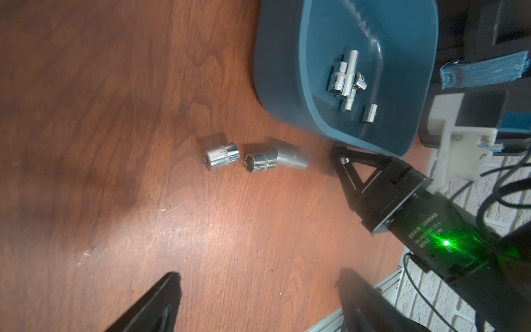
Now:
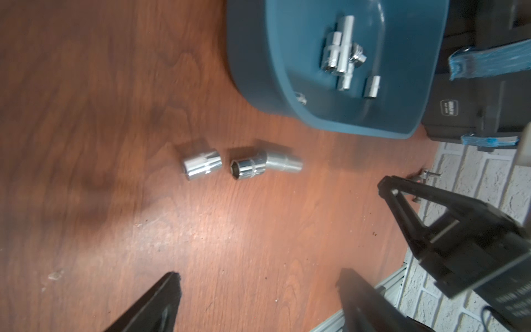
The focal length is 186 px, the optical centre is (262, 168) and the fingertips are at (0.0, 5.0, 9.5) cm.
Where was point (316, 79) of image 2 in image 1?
[323, 98]
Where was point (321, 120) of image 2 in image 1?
[330, 127]
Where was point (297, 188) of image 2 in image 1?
[302, 185]
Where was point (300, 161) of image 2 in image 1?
[307, 159]
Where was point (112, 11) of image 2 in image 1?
[154, 17]
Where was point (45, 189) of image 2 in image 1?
[87, 171]
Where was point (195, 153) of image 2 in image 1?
[216, 146]
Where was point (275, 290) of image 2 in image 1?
[280, 283]
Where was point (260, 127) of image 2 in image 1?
[271, 126]
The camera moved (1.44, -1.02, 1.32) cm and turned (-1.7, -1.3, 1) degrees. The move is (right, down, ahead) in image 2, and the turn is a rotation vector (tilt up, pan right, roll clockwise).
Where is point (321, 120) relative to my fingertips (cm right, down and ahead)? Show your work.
Same point in image 1: (330, 127)
Lens distortion: small
Corrected for the turn = (330, 127) rotated by (1.7, 1.3, -1) degrees = (335, 120)
Parallax in x = 335 − 321 = 14 px
Pixels from centre = 335 − 262 = 73 px
Depth = (focal length × move right − pixels from centre × move ahead) ÷ parallax = (186 × 1.44 − 73 × 1.32) ÷ 14 = (267.84 − 96.36) ÷ 14 = 171.48 ÷ 14 = 12.2 cm
Right of the camera ≈ 3.9 cm
Down from the camera ≈ -2.9 cm
From the fingertips = (right, down, depth) − fingertips = (3.9, -2.9, 12.2) − (0.0, 5.0, 9.5) = (3.9, -7.9, 2.7) cm
Is that point where the fingertips would close? no
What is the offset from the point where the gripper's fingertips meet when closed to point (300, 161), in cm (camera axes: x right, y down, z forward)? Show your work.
Same point in image 1: (307, 159)
Lens distortion: small
Corrected for the turn = (307, 159) rotated by (1.7, 1.3, -1) degrees = (311, 153)
Parallax in x = 311 − 300 = 11 px
Pixels from centre = 311 − 262 = 49 px
Depth = (focal length × move right − pixels from centre × move ahead) ÷ parallax = (186 × 1.44 − 49 × 1.32) ÷ 11 = (267.84 − 64.68) ÷ 11 = 203.16 ÷ 11 = 18.5 cm
Right of the camera = (x − centre x) × depth ÷ focal length = (300 − 262) × 18.5 ÷ 186 = 3.8 cm
Down from the camera = (y − centre y) × depth ÷ focal length = (161 − 168) × 18.5 ÷ 186 = -0.7 cm
From the fingertips = (right, down, depth) − fingertips = (3.8, -0.7, 18.5) − (0.0, 5.0, 9.5) = (3.8, -5.7, 9.0) cm
Is that point where the fingertips would close? no
